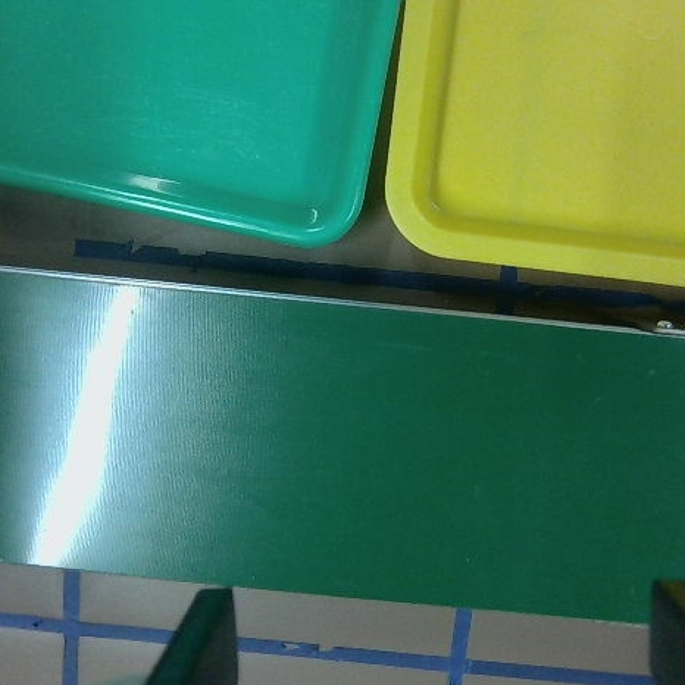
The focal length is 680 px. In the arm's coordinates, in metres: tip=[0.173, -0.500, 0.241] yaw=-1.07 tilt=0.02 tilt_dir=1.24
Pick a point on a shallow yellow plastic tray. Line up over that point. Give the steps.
Shallow yellow plastic tray: pixel (621, 133)
Spot straight below the gripper: (417, 435)
Offset right in the picture ≈ 0.115 m
Offset up in the picture ≈ 0.154 m
Picture right, in the arm's axes = (cos(yaw), sin(yaw)) = (cos(-1.07), sin(-1.07)) = (0.480, -0.877)
Picture up, in the arm's axes = (-sin(yaw), cos(yaw)) = (0.877, 0.480)
Move = offset right × picture right + offset up × picture up = 0.115 × (0.480, -0.877) + 0.154 × (0.877, 0.480) = (0.190, -0.027) m
New position = tip + move = (0.173, -0.500) + (0.190, -0.027) = (0.363, -0.527) m
Length of the move = √(0.190² + (-0.027)²) = 0.192 m
Lined up before moving (within 0.02 m)? 0.192 ≥ 0.02, so no
